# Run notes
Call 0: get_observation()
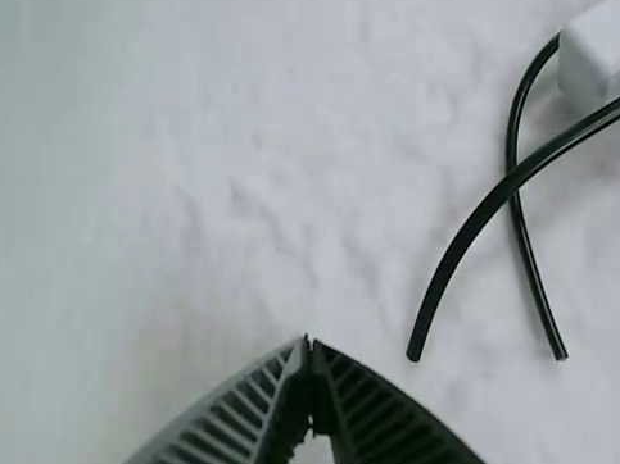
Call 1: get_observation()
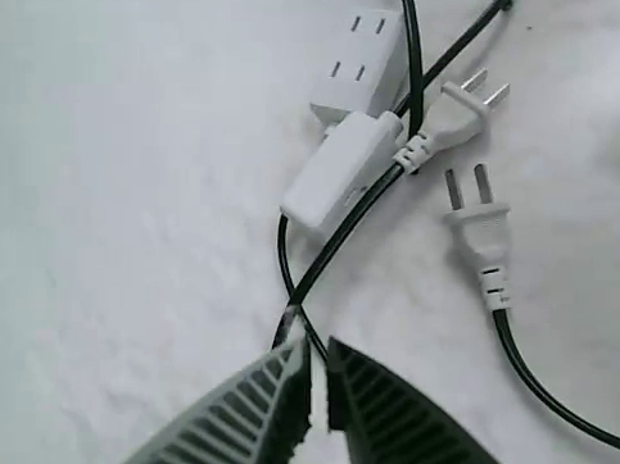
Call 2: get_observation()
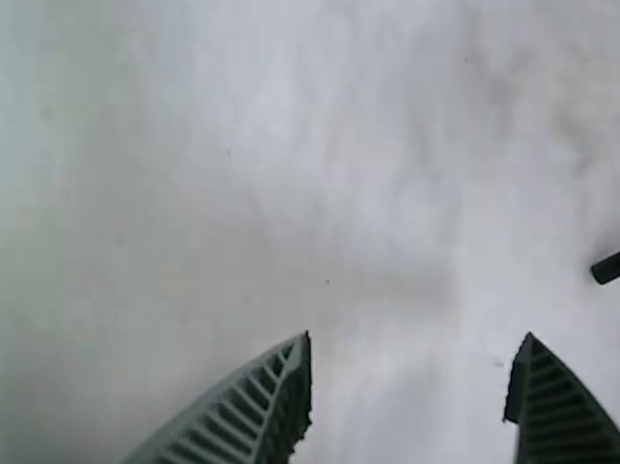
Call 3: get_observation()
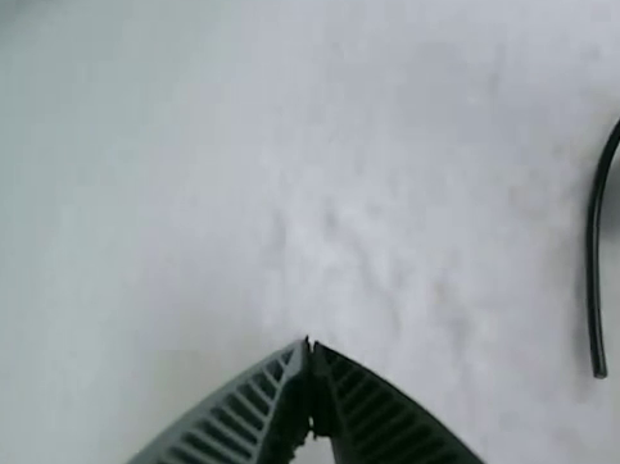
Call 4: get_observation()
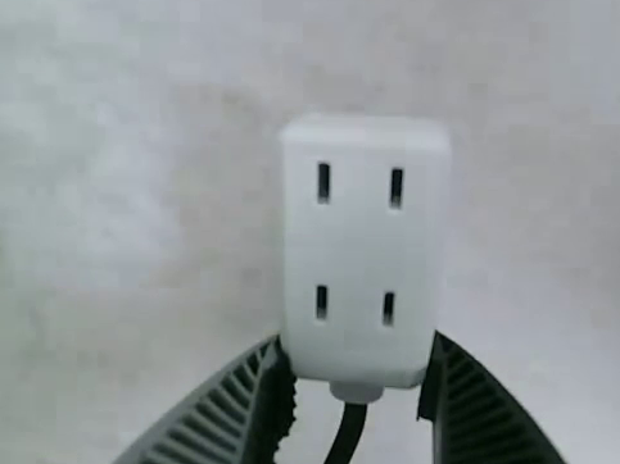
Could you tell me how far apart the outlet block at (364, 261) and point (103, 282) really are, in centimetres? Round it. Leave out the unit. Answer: 7
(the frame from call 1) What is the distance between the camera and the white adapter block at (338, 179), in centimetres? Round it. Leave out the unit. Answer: 19
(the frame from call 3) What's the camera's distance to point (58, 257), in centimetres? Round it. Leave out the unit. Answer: 21
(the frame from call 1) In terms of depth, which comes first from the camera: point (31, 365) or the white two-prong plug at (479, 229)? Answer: white two-prong plug at (479, 229)
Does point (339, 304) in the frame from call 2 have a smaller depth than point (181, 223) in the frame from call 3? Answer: yes
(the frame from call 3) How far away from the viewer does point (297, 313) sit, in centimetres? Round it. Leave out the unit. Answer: 17
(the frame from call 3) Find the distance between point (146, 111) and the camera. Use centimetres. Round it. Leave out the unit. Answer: 22
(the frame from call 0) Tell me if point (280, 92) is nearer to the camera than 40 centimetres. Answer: yes
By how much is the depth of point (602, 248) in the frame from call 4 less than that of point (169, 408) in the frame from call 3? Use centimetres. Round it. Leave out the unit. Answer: 3
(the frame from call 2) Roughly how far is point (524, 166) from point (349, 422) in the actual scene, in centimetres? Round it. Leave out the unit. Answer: 7
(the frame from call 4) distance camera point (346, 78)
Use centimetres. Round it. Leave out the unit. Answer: 12
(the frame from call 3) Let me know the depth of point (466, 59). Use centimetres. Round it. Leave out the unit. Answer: 18
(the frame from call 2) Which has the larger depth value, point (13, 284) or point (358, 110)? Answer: point (13, 284)
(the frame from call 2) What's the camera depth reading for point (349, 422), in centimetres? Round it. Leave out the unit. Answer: 14
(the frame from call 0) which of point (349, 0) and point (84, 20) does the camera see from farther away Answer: point (84, 20)
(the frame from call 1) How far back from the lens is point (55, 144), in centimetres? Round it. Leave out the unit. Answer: 28
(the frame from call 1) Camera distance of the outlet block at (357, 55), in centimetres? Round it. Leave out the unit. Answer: 22
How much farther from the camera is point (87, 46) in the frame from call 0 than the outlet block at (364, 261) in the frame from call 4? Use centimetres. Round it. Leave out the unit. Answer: 13
